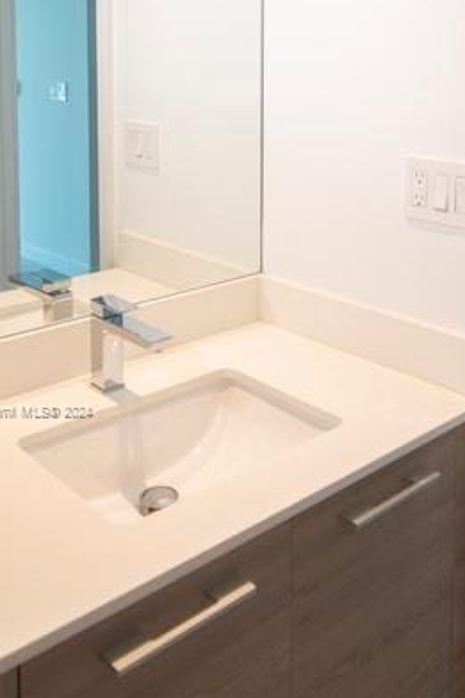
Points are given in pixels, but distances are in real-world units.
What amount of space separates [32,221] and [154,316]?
30 cm

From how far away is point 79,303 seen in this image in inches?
61.6

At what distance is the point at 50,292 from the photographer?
152 centimetres

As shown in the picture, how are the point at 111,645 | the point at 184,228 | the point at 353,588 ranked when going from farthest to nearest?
the point at 184,228 > the point at 353,588 > the point at 111,645

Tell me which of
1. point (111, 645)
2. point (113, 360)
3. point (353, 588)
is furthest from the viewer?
point (113, 360)

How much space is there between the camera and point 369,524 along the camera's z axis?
49.8 inches

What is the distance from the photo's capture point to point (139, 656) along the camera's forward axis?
0.95 meters

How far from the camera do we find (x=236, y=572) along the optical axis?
1.08 metres

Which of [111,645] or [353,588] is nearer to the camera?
[111,645]

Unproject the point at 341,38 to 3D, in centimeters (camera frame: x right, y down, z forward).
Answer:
(19, -53, 159)

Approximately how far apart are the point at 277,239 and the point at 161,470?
55 centimetres

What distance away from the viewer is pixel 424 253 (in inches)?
59.9

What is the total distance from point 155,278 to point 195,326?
12cm

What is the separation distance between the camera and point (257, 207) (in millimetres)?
1824

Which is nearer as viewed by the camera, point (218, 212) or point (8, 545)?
point (8, 545)

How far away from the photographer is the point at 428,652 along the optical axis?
1451 millimetres

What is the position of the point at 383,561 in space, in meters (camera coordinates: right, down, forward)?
(0.22, 0.31, 1.32)

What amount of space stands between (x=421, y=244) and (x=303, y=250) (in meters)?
0.28

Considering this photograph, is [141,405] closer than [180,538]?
No

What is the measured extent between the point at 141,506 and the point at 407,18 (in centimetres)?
88

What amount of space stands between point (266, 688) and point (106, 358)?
2.00 feet

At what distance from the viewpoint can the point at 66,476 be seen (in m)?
1.38

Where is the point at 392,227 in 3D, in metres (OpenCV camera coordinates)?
(0.27, -0.21, 1.57)
